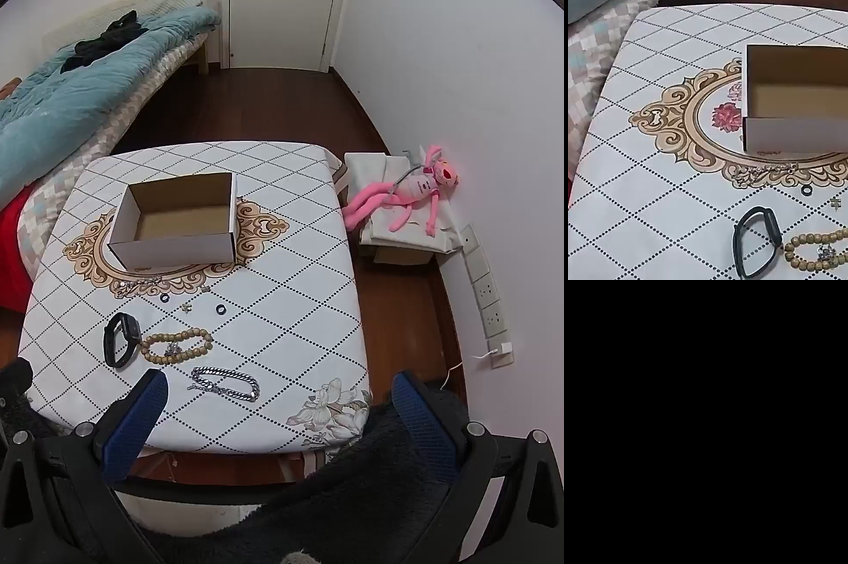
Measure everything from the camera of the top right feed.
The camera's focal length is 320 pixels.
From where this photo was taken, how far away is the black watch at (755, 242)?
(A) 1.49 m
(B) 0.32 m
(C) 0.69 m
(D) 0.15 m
(B)
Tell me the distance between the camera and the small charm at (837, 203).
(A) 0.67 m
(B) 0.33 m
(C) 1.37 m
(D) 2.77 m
(B)
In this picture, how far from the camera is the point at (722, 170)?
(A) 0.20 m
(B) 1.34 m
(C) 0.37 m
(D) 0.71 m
(C)
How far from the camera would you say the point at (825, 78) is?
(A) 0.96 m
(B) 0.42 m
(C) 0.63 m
(B)
